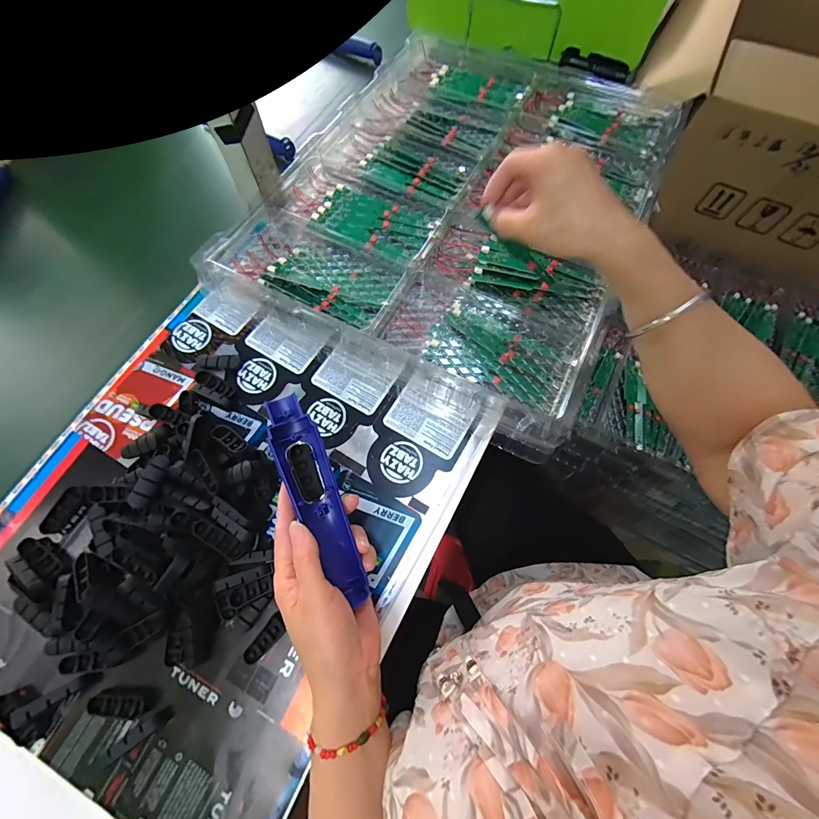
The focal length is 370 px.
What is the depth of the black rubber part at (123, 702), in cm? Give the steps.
Opposite edges: (87, 702), (158, 702)
Real size ≈ 6.0 cm
Apparent size = 158 - 87 = 71 px
Distance from the camera = focal length · real size / apparent size = 370 · 6.0 / 71 = 31.3 cm
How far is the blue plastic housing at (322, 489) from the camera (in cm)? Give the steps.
Opposite edges: (279, 398), (355, 610)
Real size ≈ 18.3 cm
Apparent size = √((355 - 279)² + (610 - 398)²) = 225 px
Distance from the camera = focal length · real size / apparent size = 370 · 18.3 / 225 = 30.1 cm
